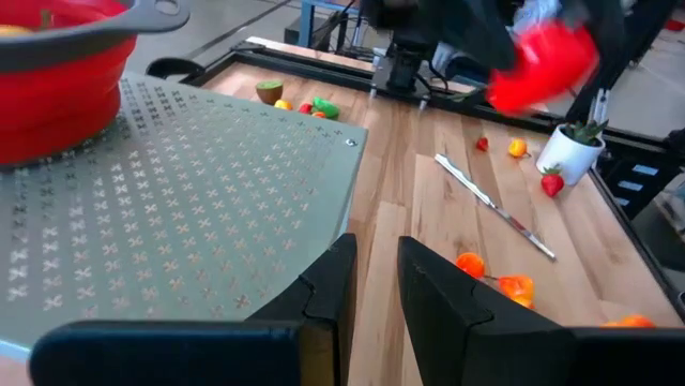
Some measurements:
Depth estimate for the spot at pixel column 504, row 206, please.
It's about 50 centimeters away.

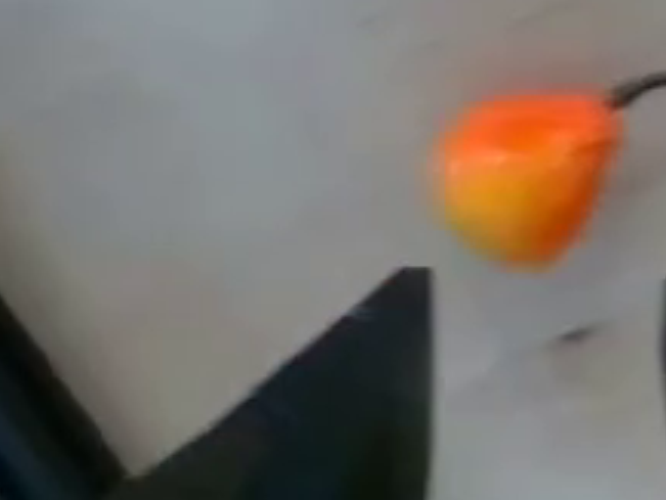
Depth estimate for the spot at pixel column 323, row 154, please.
It's about 19 centimeters away.

